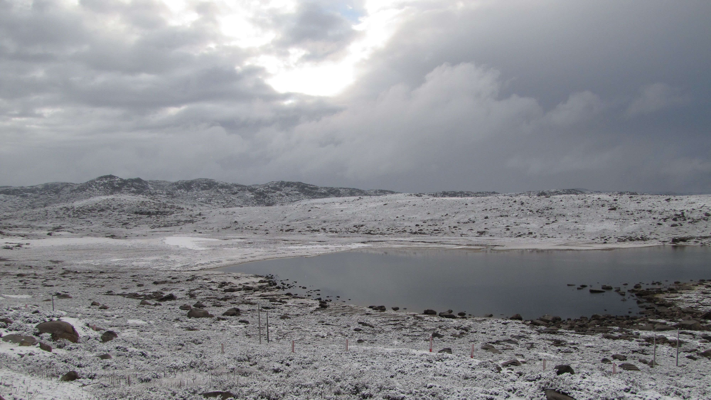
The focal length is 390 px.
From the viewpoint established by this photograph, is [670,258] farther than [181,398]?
Yes

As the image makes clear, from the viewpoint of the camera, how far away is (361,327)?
20.4 metres

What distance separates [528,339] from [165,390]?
1498 centimetres

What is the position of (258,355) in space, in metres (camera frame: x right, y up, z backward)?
(-3.62, -5.80, -14.63)

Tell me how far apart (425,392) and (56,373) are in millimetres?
10648

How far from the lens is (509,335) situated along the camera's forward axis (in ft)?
61.4

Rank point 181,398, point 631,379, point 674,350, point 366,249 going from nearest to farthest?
1. point 181,398
2. point 631,379
3. point 674,350
4. point 366,249

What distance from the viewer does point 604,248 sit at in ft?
168

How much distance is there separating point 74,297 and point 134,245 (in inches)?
1295

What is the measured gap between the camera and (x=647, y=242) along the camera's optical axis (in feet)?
185

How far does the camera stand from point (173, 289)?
96.5ft

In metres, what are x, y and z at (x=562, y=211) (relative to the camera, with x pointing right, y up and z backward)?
(40.07, -2.15, -75.56)

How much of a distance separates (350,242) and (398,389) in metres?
49.8

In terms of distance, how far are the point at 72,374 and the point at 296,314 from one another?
13.0 metres

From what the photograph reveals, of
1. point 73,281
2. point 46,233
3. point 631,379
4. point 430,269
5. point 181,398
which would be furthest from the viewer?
point 46,233

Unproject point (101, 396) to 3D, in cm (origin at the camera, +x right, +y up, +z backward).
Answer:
(-655, -507, -1008)

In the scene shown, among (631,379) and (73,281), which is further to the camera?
(73,281)

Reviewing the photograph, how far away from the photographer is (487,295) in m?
28.0

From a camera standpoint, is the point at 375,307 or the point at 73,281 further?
the point at 73,281

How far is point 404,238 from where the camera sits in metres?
66.1

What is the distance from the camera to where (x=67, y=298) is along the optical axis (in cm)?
2445

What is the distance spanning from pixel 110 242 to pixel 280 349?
5400 centimetres

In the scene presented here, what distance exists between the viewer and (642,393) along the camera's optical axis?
1152cm
